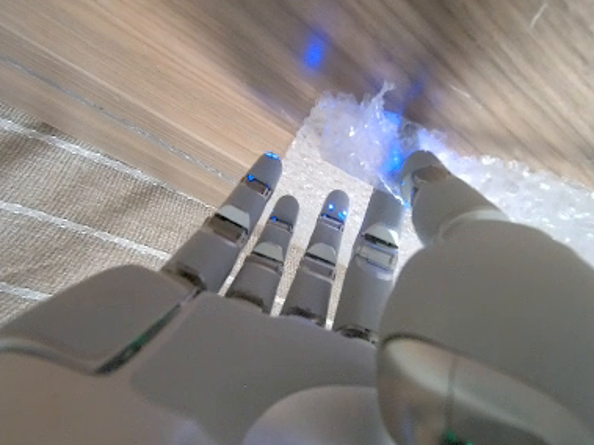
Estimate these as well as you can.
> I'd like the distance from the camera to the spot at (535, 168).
103 mm
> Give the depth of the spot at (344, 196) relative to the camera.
161 mm
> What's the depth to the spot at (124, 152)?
291 mm
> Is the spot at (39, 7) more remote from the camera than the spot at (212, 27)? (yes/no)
yes
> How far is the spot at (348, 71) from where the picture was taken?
101 mm
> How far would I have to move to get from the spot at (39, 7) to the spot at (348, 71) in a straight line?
124 mm
